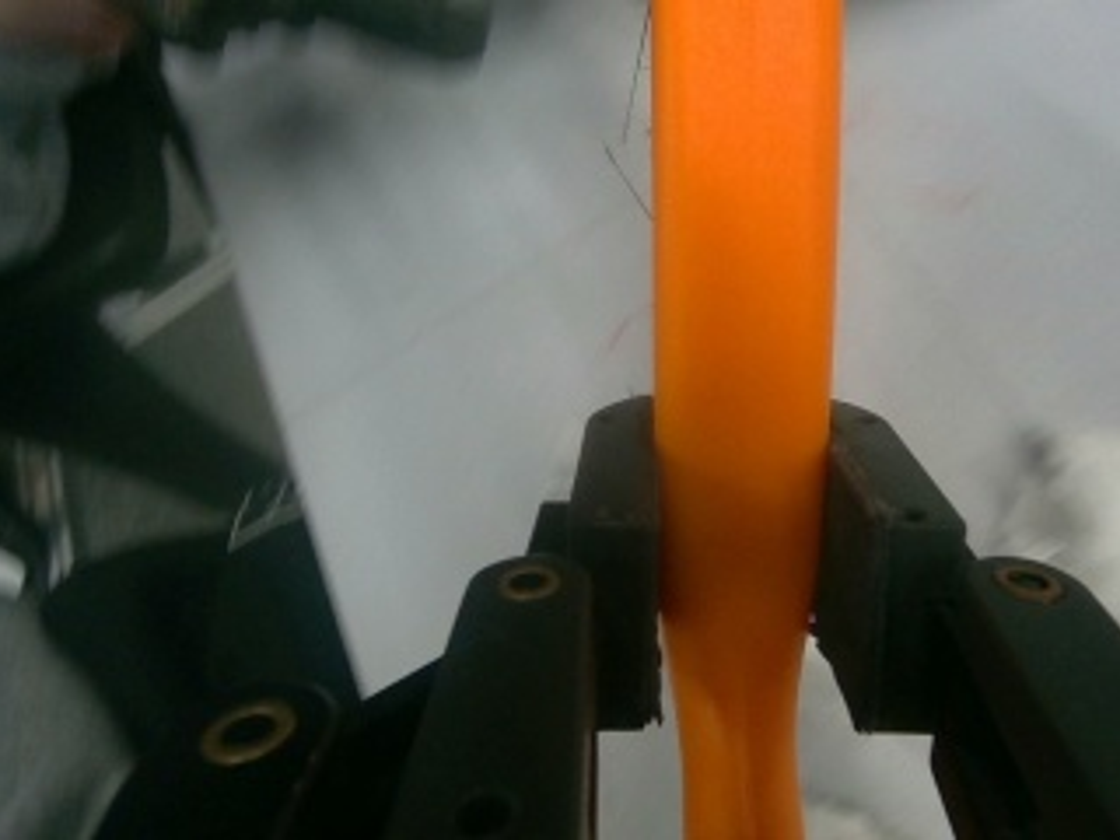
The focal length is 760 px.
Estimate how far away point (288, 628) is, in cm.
33.5
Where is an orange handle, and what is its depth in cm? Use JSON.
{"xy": [743, 50], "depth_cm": 7.9}
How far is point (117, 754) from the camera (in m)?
0.296
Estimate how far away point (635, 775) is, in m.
0.196
